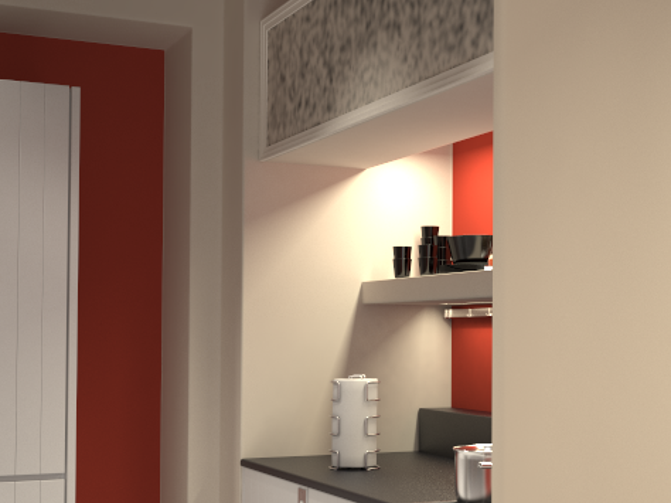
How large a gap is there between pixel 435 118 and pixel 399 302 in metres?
1.01

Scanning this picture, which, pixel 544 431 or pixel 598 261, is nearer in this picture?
pixel 598 261

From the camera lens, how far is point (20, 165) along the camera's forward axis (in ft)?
14.0

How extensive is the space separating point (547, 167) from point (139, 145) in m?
4.91

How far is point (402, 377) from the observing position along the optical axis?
4.72 m

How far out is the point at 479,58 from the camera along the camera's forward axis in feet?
9.84

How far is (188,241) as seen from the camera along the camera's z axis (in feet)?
15.6

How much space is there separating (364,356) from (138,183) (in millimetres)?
1191

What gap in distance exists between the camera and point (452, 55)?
315 centimetres

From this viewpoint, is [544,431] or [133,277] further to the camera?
[133,277]

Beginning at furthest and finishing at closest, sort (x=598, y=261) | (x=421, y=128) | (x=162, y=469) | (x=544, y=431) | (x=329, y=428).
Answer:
(x=162, y=469), (x=329, y=428), (x=421, y=128), (x=544, y=431), (x=598, y=261)

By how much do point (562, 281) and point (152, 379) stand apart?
16.0 ft

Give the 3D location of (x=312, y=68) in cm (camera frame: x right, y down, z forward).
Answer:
(-7, -59, 412)

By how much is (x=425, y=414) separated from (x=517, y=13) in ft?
14.4

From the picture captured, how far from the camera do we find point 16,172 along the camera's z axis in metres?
4.25

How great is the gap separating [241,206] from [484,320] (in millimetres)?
967

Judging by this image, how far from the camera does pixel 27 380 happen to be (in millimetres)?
4220

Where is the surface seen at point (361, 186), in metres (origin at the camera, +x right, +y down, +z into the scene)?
(0.10, -0.24, 4.71)

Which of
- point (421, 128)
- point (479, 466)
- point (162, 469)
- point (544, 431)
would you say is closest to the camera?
point (544, 431)

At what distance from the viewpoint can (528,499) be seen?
0.33 m

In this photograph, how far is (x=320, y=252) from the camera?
15.2ft

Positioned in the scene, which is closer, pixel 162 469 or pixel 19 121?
pixel 19 121

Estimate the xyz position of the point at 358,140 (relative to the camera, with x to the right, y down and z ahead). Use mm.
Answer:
(78, -352, 4050)
